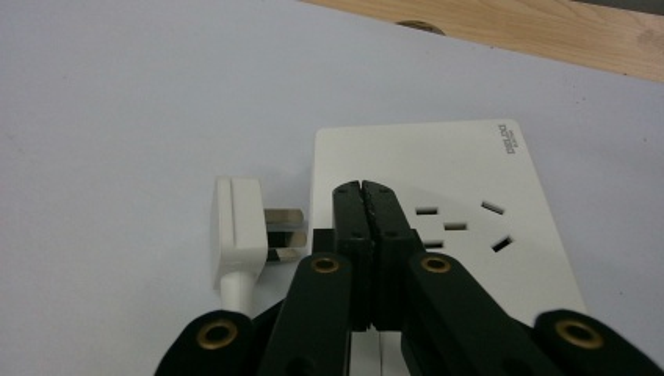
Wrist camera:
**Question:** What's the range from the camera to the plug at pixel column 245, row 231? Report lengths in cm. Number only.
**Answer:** 11.4

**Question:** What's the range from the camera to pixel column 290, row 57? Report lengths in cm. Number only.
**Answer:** 21.0

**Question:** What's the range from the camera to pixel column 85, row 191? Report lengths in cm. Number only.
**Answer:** 17.0

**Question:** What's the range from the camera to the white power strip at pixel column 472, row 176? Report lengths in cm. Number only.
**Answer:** 12.8

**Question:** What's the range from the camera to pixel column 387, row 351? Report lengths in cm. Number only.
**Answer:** 8.2

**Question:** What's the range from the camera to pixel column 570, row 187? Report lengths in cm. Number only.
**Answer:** 14.9

